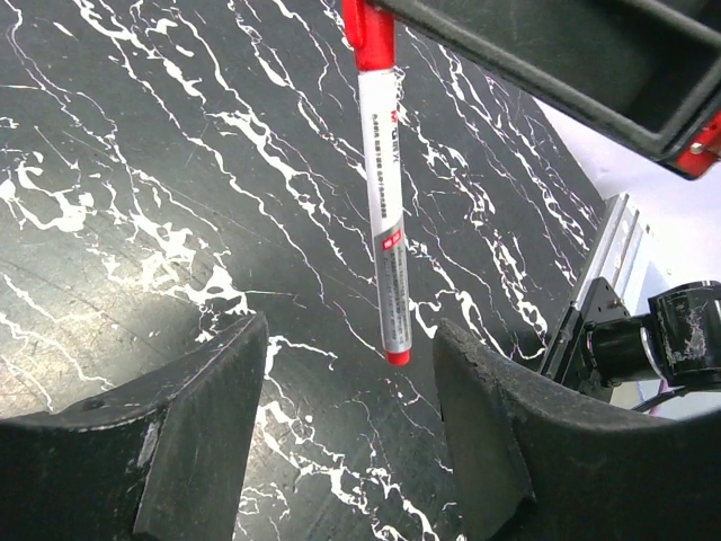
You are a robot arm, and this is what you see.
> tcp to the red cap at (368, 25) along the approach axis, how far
0.034 m
